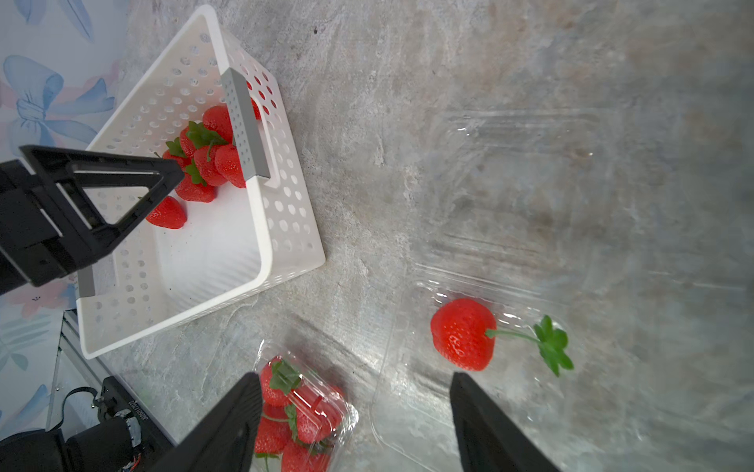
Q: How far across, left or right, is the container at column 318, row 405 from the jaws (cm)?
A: 3.3 centimeters to the left
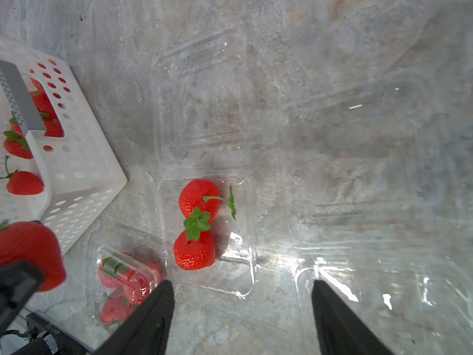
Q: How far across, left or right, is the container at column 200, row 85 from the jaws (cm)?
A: 4.8 centimeters to the left
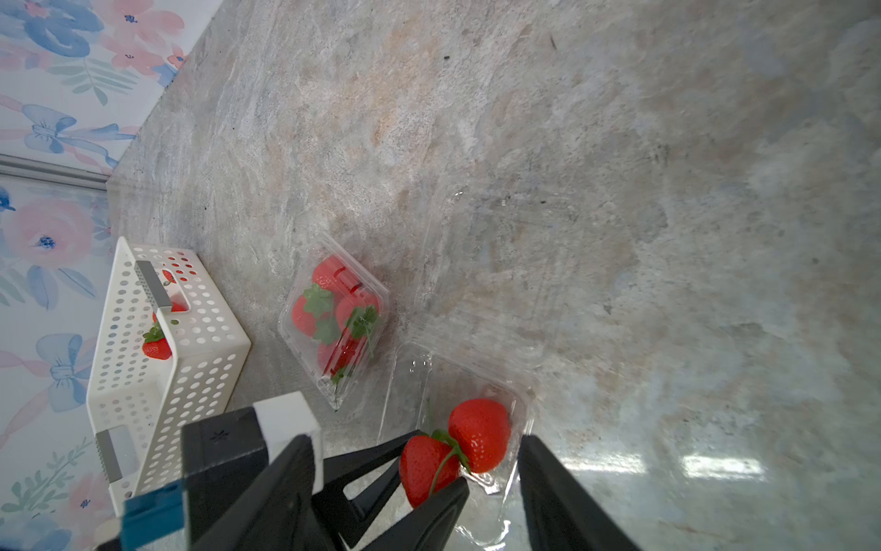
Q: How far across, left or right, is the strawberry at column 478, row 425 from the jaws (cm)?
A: 3.5 centimeters to the right
